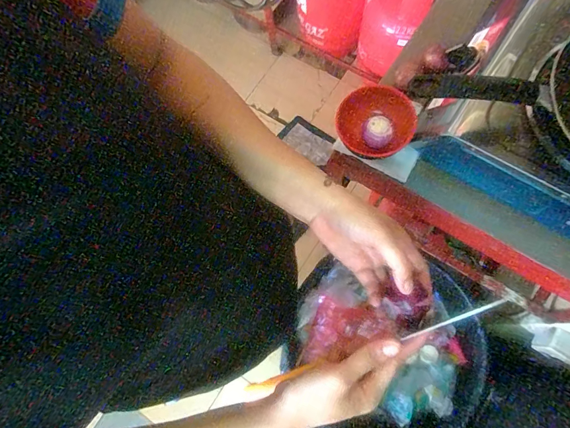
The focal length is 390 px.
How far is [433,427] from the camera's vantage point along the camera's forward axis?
833 millimetres

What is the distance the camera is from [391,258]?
0.350m

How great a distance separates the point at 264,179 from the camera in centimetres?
39.5

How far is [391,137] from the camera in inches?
23.25

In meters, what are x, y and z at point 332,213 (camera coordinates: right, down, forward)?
(0.046, -0.001, 0.375)

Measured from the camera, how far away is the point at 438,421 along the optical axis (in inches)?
33.14

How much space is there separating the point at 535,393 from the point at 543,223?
0.427m

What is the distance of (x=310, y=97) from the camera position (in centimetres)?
180.2

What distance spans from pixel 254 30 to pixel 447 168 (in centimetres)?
152.8

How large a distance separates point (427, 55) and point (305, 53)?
119.9 cm

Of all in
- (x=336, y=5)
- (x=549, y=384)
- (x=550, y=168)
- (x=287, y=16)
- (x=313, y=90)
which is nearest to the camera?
(x=550, y=168)

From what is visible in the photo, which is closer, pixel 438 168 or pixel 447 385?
pixel 438 168

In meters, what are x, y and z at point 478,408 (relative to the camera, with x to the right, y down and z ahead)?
(0.411, 0.412, 0.819)

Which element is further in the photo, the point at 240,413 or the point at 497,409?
the point at 497,409

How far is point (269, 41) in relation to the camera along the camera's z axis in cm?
183.9

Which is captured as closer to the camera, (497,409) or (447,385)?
(497,409)

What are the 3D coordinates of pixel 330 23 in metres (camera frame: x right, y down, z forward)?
(0.181, -0.758, 1.537)

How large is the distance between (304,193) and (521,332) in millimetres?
740

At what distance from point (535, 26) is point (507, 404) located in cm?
79.4

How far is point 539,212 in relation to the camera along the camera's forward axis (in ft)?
1.790

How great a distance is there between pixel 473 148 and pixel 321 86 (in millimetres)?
1332

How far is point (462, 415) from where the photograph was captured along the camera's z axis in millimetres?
827

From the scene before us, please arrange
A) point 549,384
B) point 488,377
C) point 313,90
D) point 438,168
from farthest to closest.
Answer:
point 313,90 → point 488,377 → point 549,384 → point 438,168
